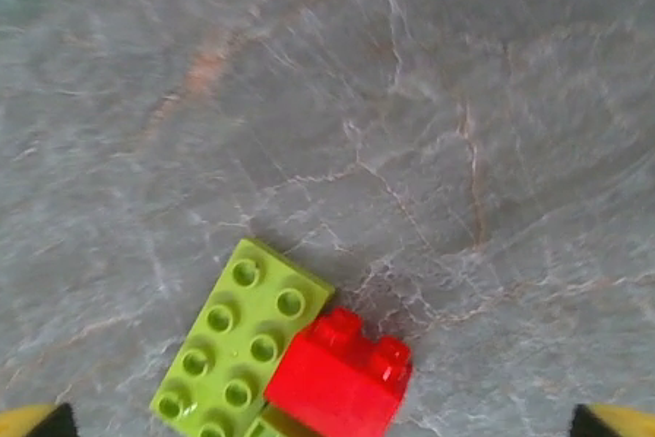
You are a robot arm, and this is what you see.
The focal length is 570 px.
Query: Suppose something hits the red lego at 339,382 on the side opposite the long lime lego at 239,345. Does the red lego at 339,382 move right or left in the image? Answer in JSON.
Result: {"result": "left"}
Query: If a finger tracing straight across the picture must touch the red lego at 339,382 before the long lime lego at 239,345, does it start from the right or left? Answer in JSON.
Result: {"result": "right"}
